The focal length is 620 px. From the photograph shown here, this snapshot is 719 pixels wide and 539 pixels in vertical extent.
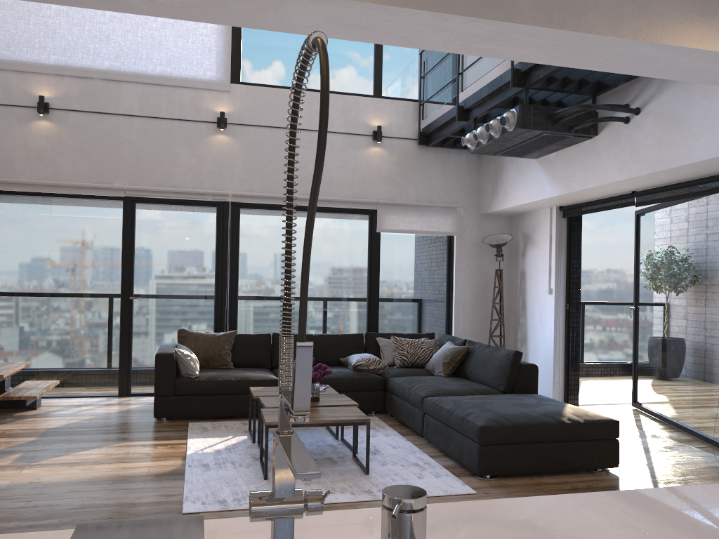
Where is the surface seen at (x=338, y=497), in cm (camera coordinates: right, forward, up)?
(-12, 345, -121)

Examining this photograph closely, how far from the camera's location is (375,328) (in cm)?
703

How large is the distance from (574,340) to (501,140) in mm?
2367

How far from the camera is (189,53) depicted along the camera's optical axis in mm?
6484

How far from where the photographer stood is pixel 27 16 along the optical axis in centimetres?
610

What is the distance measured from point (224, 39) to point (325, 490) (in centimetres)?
496

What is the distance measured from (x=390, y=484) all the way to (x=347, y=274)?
3547 mm

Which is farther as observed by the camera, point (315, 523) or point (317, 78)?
point (317, 78)

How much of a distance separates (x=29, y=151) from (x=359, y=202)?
336 cm

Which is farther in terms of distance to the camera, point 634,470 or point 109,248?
point 109,248

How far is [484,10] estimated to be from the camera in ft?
7.85

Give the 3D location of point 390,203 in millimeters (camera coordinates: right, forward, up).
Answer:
(343, 6987, 852)

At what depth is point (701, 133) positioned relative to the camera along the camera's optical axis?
161 inches

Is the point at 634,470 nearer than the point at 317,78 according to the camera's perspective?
Yes

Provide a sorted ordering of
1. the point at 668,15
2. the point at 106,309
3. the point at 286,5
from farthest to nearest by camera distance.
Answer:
the point at 106,309, the point at 668,15, the point at 286,5

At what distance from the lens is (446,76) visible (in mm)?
6424

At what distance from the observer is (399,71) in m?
7.14

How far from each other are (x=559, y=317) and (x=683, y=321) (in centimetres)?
125

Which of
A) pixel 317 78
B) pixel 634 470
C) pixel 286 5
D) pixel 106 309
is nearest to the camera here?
pixel 286 5

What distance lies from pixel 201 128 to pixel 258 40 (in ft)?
3.85

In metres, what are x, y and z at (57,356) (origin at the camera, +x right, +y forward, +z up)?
(-3.02, 6.22, -0.77)

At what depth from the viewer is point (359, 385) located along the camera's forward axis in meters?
5.66

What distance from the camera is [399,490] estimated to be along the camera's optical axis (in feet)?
3.50
